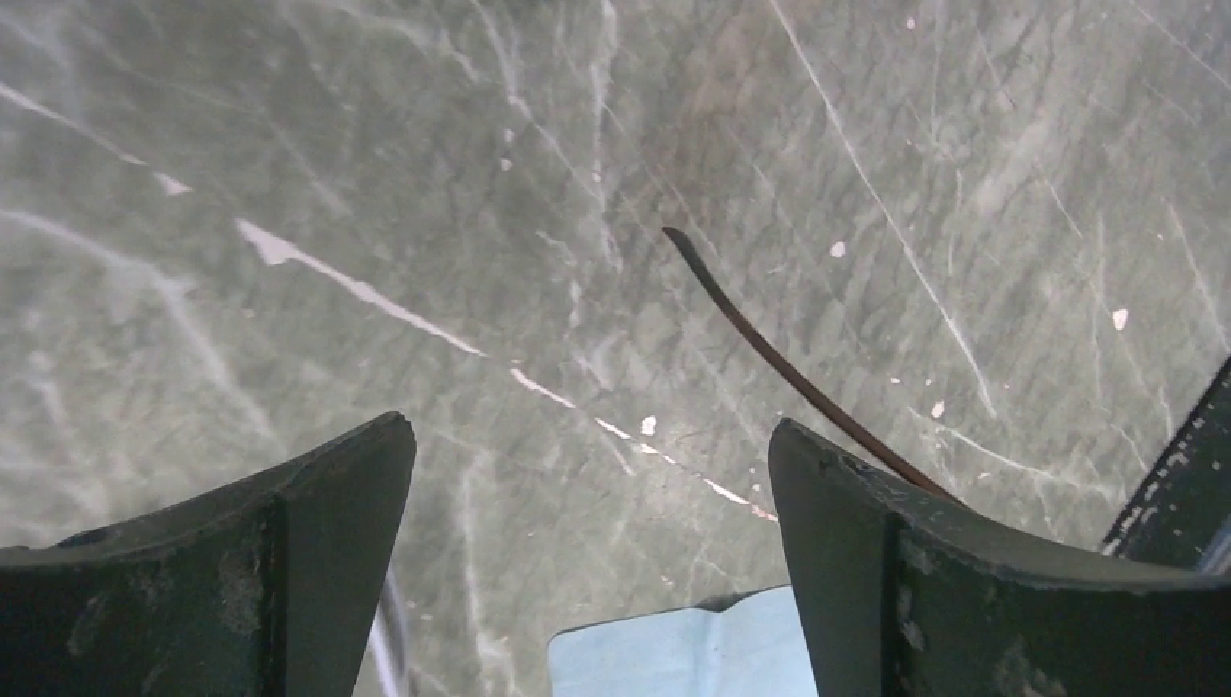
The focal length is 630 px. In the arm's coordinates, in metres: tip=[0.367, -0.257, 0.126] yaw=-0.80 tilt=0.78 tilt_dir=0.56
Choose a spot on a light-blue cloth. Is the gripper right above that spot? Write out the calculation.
Light-blue cloth: pixel (690, 652)
Where the gripper would land: (545, 359)
Gap right in the image ≈ 0.067 m
Gap up in the image ≈ -0.142 m
Image right, in the arm's axes = (cos(yaw), sin(yaw)) = (cos(-0.80), sin(-0.80)) = (0.697, -0.717)
Image up, in the arm's axes = (-sin(yaw), cos(yaw)) = (0.717, 0.697)
Move = gap right × image right + gap up × image up = 0.067 × (0.697, -0.717) + (-0.142) × (0.717, 0.697) = (-0.055, -0.147) m
New position = tip + move = (0.367, -0.257) + (-0.055, -0.147) = (0.312, -0.404) m
Distance to move = √((-0.055)² + (-0.147)²) = 0.157 m
Lined up (within 0.02 m)? 0.157 ≥ 0.02, so no
